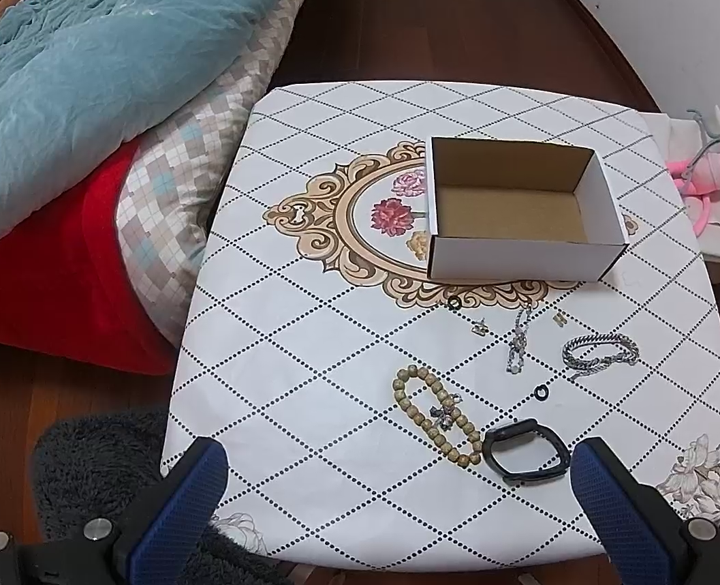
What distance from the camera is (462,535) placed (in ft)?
0.92

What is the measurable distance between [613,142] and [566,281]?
0.807 ft

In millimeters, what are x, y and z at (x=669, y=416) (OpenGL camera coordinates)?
(287, -113, -299)

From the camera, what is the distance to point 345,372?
350 millimetres

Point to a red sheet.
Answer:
(18,278)

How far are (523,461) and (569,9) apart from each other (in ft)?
6.70

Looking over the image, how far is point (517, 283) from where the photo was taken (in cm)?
37.3

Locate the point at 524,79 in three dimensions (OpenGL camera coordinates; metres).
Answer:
(0.527, 0.717, -1.180)

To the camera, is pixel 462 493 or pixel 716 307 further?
pixel 716 307

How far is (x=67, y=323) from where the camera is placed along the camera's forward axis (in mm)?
518

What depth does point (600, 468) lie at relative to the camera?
0.08 m

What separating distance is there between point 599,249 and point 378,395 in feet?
0.75

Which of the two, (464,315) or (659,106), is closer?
(464,315)

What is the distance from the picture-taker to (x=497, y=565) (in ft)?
0.89

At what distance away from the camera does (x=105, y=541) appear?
2.40 inches

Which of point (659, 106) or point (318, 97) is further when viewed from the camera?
point (659, 106)

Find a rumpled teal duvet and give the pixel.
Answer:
[73,25]

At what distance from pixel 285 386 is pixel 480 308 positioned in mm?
186

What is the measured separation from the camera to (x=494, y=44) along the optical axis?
1.28m
